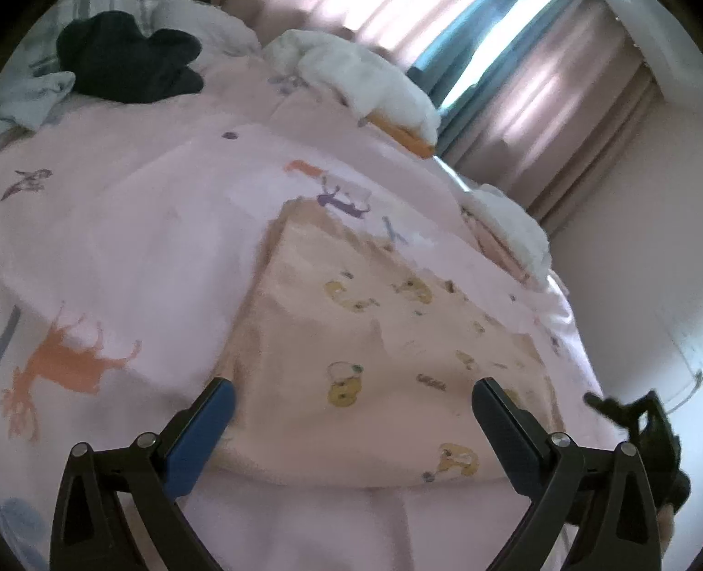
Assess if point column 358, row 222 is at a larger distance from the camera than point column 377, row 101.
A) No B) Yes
A)
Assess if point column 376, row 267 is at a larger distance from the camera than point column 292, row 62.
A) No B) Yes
A)
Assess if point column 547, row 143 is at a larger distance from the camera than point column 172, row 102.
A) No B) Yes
B)
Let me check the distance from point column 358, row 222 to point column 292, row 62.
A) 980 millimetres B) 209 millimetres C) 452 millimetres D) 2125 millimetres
C)
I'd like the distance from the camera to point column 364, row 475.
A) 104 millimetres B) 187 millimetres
A)
